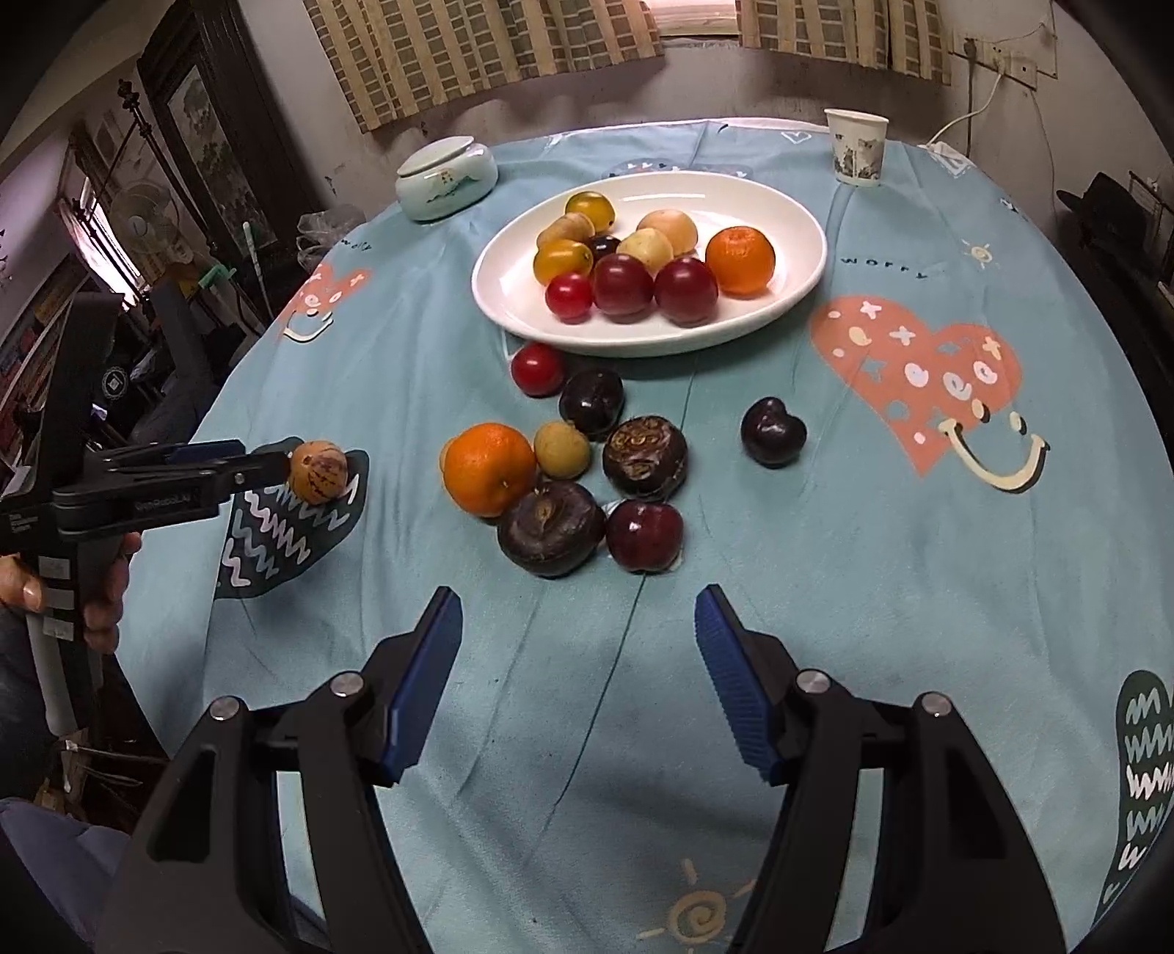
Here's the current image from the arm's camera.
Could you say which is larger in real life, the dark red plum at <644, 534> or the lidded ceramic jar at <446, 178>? the lidded ceramic jar
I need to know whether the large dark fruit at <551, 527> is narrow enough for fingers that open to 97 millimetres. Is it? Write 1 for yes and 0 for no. 1
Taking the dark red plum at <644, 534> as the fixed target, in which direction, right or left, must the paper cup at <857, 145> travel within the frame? left
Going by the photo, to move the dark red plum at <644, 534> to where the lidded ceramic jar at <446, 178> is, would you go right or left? left
